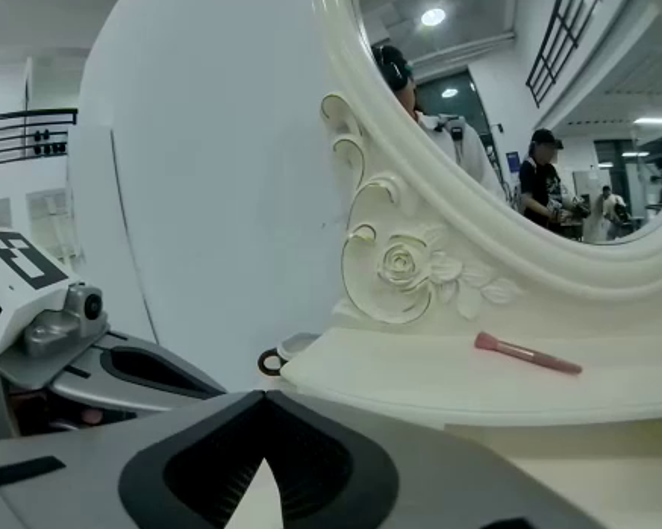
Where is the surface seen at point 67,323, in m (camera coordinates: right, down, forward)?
(-0.154, 0.035, 0.077)

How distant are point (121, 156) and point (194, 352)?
1.002 meters

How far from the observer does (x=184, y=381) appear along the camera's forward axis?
124 mm

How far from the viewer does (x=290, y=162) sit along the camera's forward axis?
0.374m

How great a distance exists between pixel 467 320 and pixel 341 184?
247 mm

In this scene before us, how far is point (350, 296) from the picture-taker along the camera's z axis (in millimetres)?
324

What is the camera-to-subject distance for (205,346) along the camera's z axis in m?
0.662

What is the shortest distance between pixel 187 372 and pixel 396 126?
1.011ft

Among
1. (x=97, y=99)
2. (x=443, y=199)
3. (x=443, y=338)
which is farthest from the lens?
(x=97, y=99)

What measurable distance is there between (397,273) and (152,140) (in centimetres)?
87.0

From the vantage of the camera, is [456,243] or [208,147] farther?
[208,147]

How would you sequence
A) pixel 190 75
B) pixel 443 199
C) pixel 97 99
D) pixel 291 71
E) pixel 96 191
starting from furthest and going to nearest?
pixel 97 99 > pixel 96 191 > pixel 190 75 > pixel 291 71 > pixel 443 199

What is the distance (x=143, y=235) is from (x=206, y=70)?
71.8 centimetres

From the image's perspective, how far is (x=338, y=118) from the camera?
28.1 cm

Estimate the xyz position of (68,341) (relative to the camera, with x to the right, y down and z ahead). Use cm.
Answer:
(-15.3, 4.6, 7.6)

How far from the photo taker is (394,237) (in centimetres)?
28.1

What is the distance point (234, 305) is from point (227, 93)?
499 mm

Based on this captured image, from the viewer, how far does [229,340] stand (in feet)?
1.893

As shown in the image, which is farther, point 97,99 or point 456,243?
point 97,99

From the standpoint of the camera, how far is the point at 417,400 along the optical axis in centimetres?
18.1

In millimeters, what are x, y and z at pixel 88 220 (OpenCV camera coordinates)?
(-1140, -241, 710)

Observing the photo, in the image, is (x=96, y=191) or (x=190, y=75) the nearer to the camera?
(x=190, y=75)

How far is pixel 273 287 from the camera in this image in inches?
17.82
